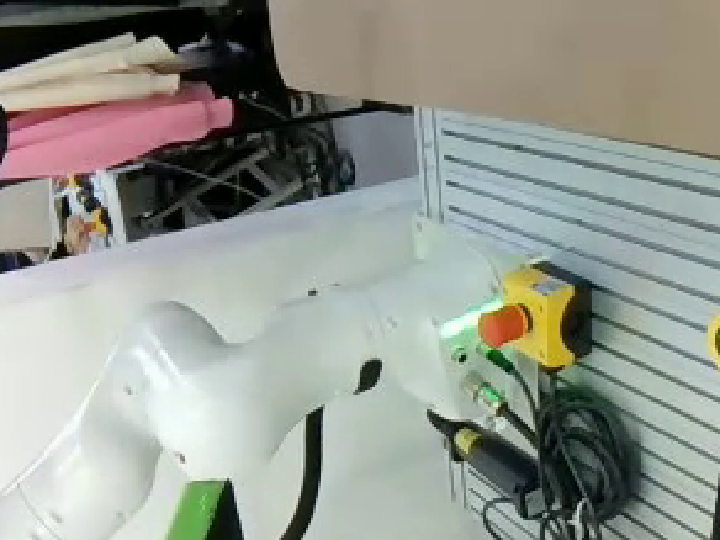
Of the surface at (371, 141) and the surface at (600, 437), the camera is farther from the surface at (371, 141).
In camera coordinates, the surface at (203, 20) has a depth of 189 centimeters.
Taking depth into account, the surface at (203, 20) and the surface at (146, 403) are 126 centimeters apart.
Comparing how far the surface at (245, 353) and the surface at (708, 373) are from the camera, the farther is the surface at (245, 353).
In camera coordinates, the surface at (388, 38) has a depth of 79 centimeters.
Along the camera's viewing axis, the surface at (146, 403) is 82 centimeters out.
